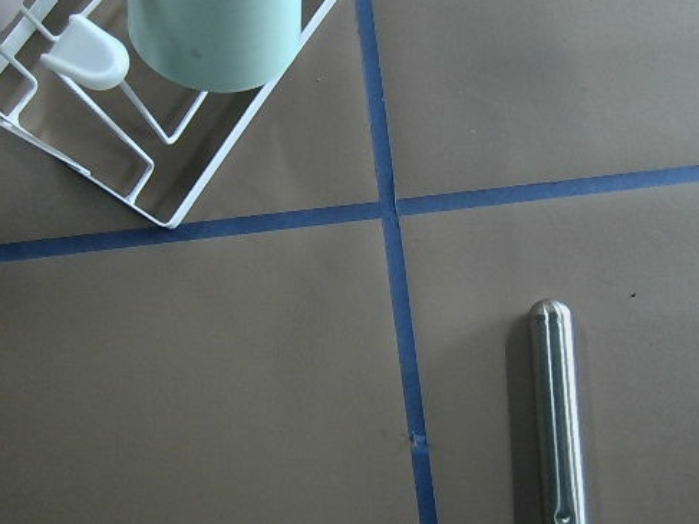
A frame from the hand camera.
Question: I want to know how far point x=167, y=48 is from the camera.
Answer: 0.276 m from the camera.

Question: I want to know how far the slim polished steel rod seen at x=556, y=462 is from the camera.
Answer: 0.358 m from the camera.

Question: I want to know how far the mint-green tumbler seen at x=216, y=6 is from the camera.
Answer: 0.258 m from the camera.

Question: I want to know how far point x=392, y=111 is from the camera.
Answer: 0.387 m from the camera.

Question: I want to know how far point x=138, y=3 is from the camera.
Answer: 0.271 m from the camera.

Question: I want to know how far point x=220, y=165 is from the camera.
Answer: 0.382 m from the camera.

